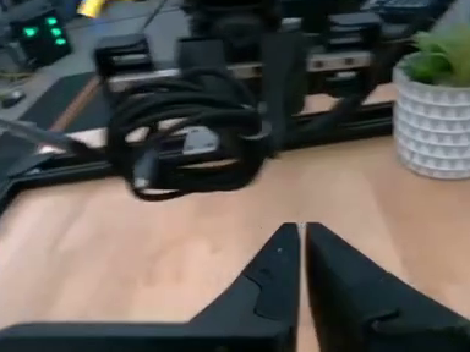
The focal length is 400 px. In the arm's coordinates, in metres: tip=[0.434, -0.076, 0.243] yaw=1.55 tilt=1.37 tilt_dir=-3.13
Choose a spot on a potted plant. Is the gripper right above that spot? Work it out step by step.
Potted plant: at (453, 81)
Going straight down, the gripper lands: below the picture
Error right in the picture ≈ 0.193 m
Error up in the picture ≈ 0.364 m
Picture right, in the arm's axes = (cos(yaw), sin(yaw)) = (cos(1.55), sin(1.55)) = (0.021, 1.000)
Picture up, in the arm's axes = (-sin(yaw), cos(yaw)) = (-1.000, 0.021)
Move = error right × picture right + error up × picture up = 0.193 × (0.021, 1.000) + 0.364 × (-1.000, 0.021) = (-0.360, 0.201) m
New position = tip + move = (0.434, -0.076) + (-0.360, 0.201) = (0.074, 0.125) m
Distance to move = √((-0.360)² + 0.201²) = 0.412 m
Lined up (within 0.02 m)? 0.412 ≥ 0.02, so no
